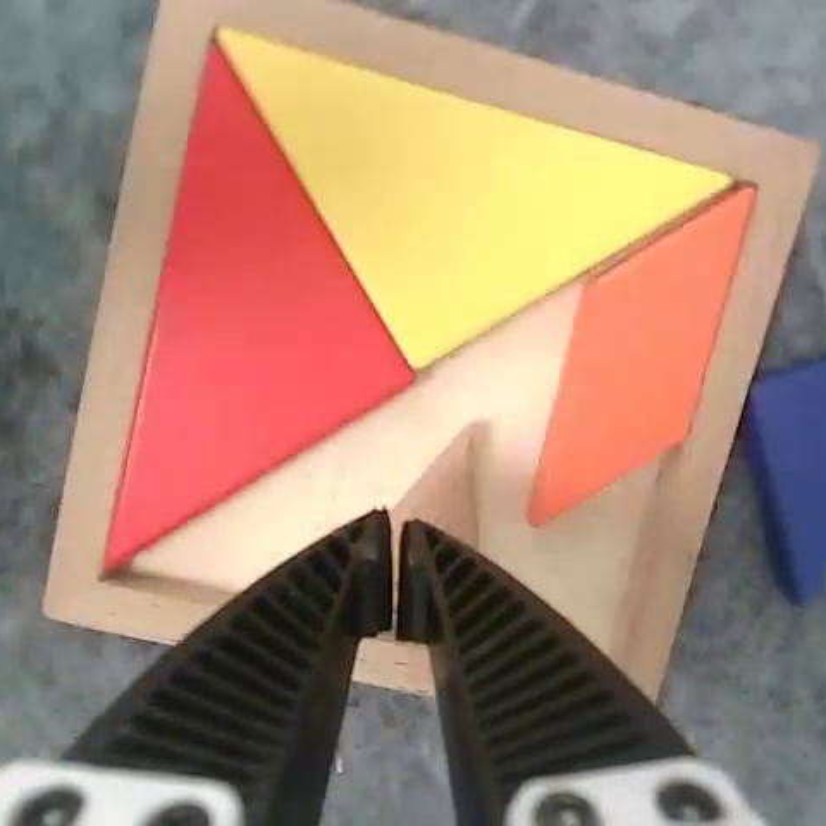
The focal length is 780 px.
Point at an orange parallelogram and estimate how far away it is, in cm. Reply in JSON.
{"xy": [641, 362], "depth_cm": 14.8}
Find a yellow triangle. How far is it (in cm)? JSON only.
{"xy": [453, 190], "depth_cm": 14.2}
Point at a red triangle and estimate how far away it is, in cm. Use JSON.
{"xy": [246, 362], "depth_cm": 14.5}
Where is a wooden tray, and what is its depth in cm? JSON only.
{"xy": [124, 345], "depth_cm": 14.4}
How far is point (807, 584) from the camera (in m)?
0.157
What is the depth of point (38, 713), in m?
0.160
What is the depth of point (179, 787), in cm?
7.2
